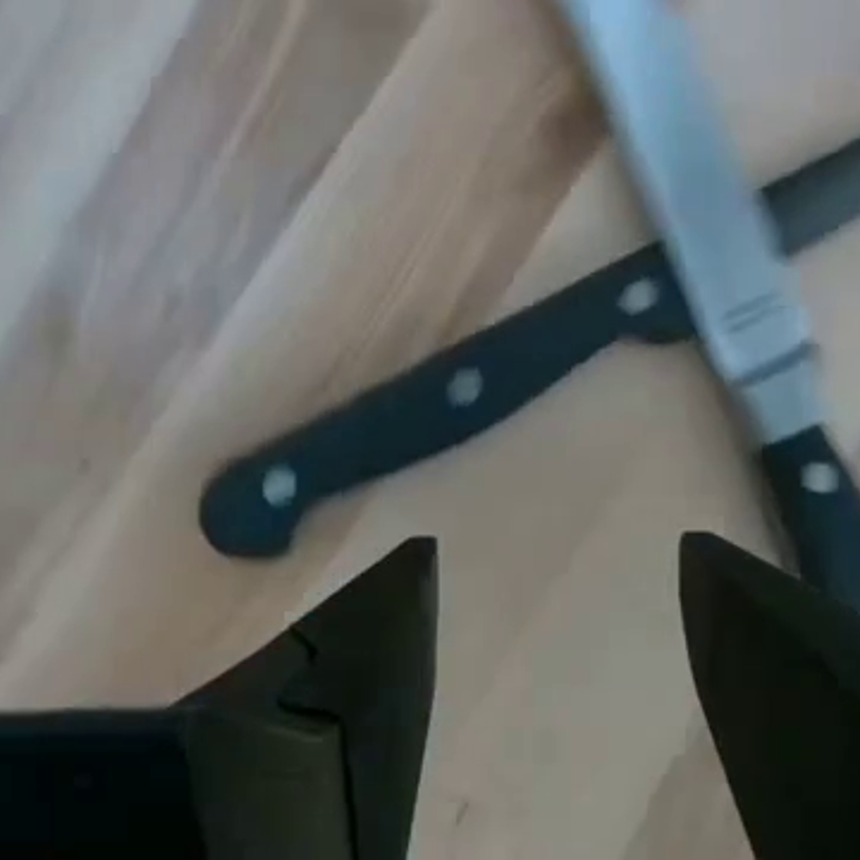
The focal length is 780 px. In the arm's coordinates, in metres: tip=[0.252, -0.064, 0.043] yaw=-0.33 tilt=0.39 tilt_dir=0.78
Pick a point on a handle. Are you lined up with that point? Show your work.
Handle: pixel (459, 392)
Going straight down, the gripper lands at: (492, 522)
Gap right in the image ≈ -0.009 m
Gap up in the image ≈ 0.029 m
Image right, in the arm's axes = (cos(yaw), sin(yaw)) = (cos(-0.33), sin(-0.33)) = (0.946, -0.324)
Image up, in the arm's axes = (-sin(yaw), cos(yaw)) = (0.324, 0.946)
Move = gap right × image right + gap up × image up = -0.009 × (0.946, -0.324) + 0.029 × (0.324, 0.946) = (0.001, 0.030) m
New position = tip + move = (0.252, -0.064) + (0.001, 0.030) = (0.253, -0.034) m
Length of the move = √(0.001² + 0.030²) = 0.030 m
Lined up (within 0.02 m)? 0.030 ≥ 0.02, so no
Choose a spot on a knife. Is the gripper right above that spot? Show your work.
Knife: pixel (710, 213)
Going straight down, the gripper lands at: (492, 522)
Gap right in the image ≈ 0.048 m
Gap up in the image ≈ 0.069 m
Image right, in the arm's axes = (cos(yaw), sin(yaw)) = (cos(-0.33), sin(-0.33)) = (0.946, -0.324)
Image up, in the arm's axes = (-sin(yaw), cos(yaw)) = (0.324, 0.946)
Move = gap right × image right + gap up × image up = 0.048 × (0.946, -0.324) + 0.069 × (0.324, 0.946) = (0.068, 0.050) m
New position = tip + move = (0.252, -0.064) + (0.068, 0.050) = (0.320, -0.014) m
Length of the move = √(0.068² + 0.050²) = 0.084 m
Lined up (within 0.02 m)? 0.084 ≥ 0.02, so no
